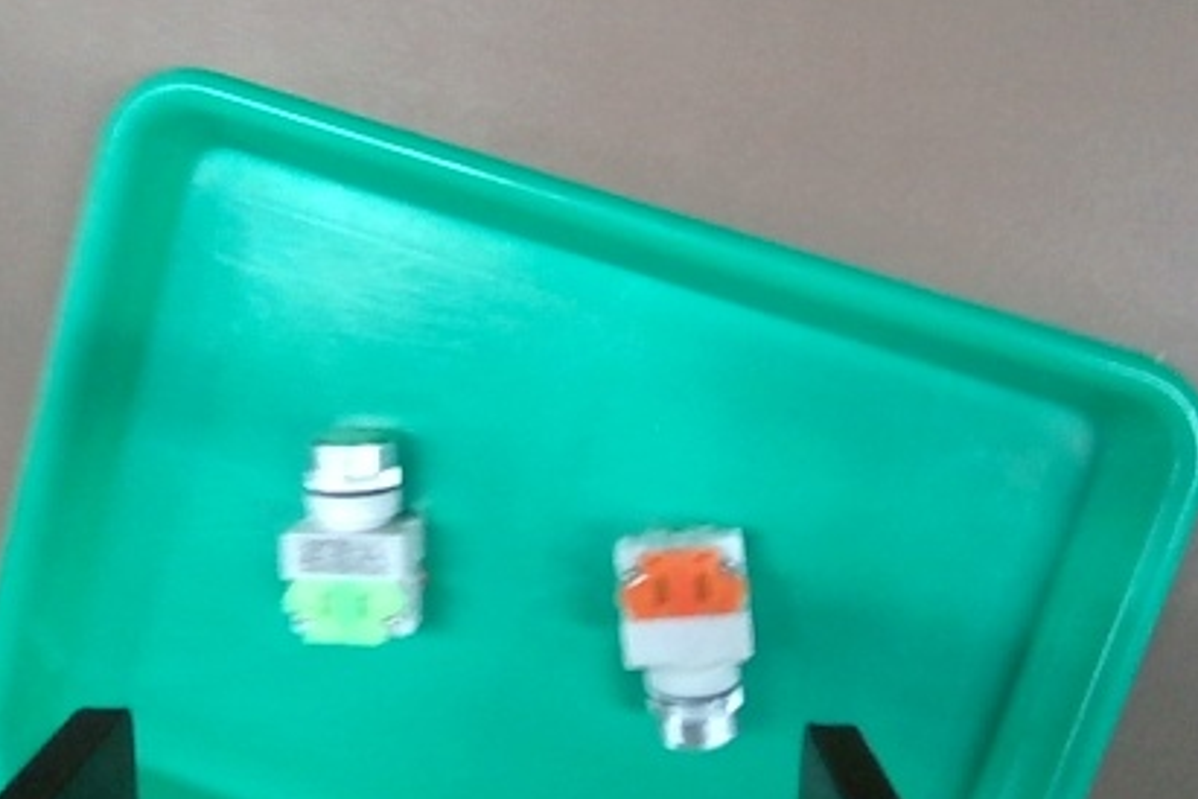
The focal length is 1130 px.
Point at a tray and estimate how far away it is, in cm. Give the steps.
Position in the image: (561, 336)
Endpoints: (26, 443), (1097, 767)
Apparent size = √((1097 - 26)² + (767 - 443)²) = 1119 px
Real size ≈ 33.7 cm
Distance = focal length × real size / apparent size = 1130 × 33.7 / 1119 = 34.0 cm
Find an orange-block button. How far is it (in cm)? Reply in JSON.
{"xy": [683, 625], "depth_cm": 32.8}
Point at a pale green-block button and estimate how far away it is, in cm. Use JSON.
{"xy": [357, 558], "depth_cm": 34.0}
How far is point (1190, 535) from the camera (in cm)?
31.6
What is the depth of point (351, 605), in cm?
34.1
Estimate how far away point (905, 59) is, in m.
0.333
